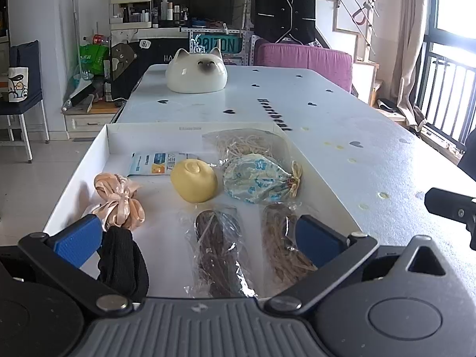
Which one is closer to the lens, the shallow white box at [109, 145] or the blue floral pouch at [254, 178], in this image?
The blue floral pouch.
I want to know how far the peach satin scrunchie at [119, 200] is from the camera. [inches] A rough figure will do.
11 inches.
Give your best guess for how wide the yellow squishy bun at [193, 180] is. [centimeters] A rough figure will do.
5 centimeters.
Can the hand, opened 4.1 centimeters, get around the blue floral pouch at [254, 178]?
No.
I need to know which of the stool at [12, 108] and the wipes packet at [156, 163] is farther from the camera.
The stool.
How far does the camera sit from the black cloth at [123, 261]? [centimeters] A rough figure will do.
21 centimeters.
